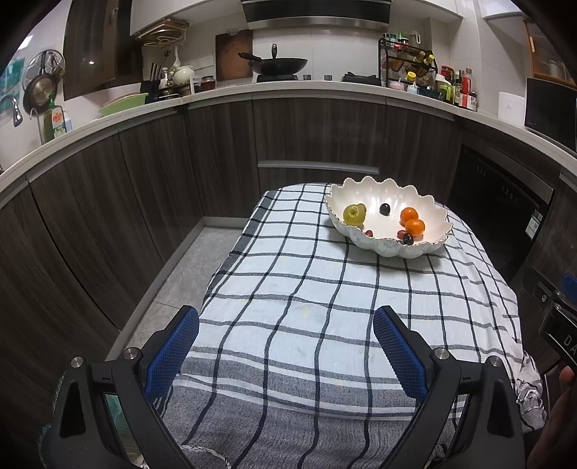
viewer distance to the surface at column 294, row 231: 47 cm.
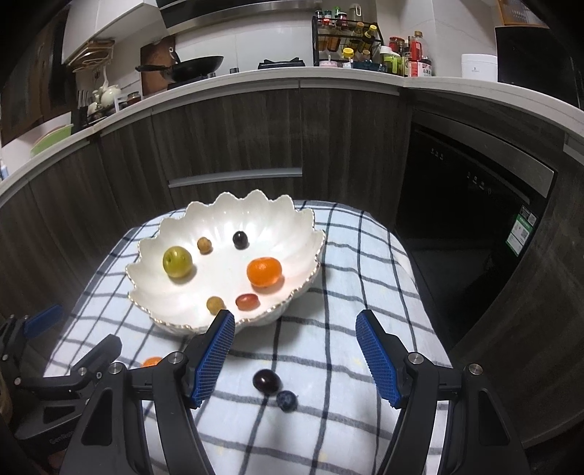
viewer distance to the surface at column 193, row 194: 89 cm.
